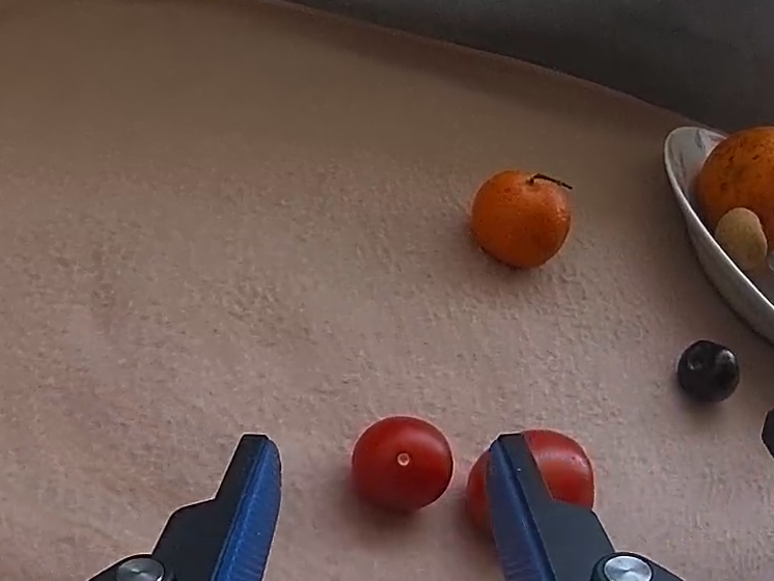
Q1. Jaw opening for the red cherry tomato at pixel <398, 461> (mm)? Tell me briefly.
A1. The red cherry tomato at pixel <398, 461> measures 25 millimetres across.

